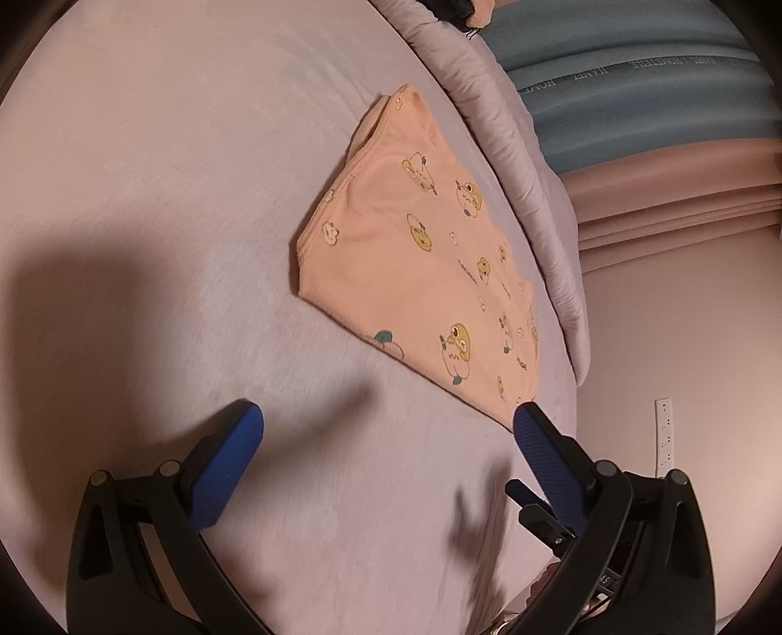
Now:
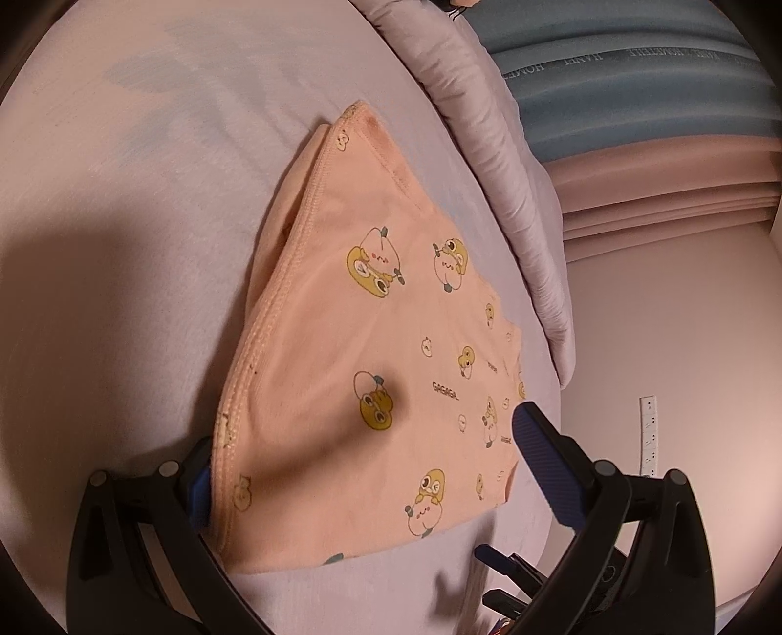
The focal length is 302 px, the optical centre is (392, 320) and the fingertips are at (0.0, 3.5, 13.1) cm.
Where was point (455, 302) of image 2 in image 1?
[473, 224]
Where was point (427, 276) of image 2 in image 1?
[451, 198]
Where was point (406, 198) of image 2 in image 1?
[436, 148]
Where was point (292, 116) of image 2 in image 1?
[365, 89]
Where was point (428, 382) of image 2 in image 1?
[454, 257]
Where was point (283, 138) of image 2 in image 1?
[361, 99]
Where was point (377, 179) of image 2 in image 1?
[417, 131]
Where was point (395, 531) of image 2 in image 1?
[433, 354]
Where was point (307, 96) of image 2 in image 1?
[371, 81]
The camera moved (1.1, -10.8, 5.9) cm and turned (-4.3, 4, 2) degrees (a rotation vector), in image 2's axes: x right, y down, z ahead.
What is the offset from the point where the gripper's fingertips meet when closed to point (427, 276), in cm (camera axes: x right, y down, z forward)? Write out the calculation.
Match in image 1: (451, 198)
Lens distortion: too large to triangulate
Depth by eye ≈ 19.7 cm
Right of the camera = (x - centre x) × depth / focal length = (427 - 392) × 19.7 / 302 = 2.3 cm
Down from the camera = (y - centre y) × depth / focal length = (276 - 320) × 19.7 / 302 = -2.9 cm
From the fingertips = (right, down, depth) - fingertips = (2.3, -2.9, 19.7) - (0.0, 3.5, 13.1) = (2.3, -6.4, 6.6) cm
Between the fingers? no
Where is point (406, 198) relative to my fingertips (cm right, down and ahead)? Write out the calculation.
Match in image 1: (436, 148)
Lens distortion: too large to triangulate
Depth by eye ≈ 19.0 cm
Right of the camera ≈ 1.0 cm
Down from the camera ≈ -8.2 cm
From the fingertips = (right, down, depth) - fingertips = (1.0, -8.2, 19.0) - (0.0, 3.5, 13.1) = (1.0, -11.7, 5.9) cm
Between the fingers? no
